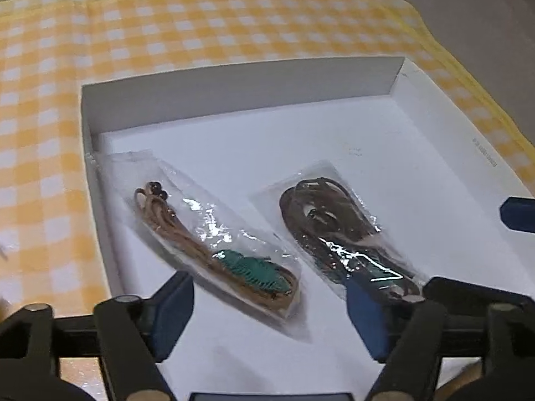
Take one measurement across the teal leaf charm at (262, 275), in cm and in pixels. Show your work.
Physical span: about 4.4 cm
Edge pixels: (227, 250), (288, 293)
Span in pixels = sqrt((288 - 227)^2 + (293 - 250)^2) = 75 px
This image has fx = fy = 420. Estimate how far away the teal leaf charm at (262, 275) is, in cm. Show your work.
Distance from the camera = focal length * physical span / span in pixels = 420 * 4.4 / 75 = 24.6 cm
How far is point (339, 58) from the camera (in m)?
0.371
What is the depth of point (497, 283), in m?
0.297
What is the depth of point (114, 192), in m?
0.278
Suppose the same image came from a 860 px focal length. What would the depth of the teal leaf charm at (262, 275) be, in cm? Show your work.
Distance from the camera = focal length * physical span / span in pixels = 860 * 4.4 / 75 = 50.5 cm
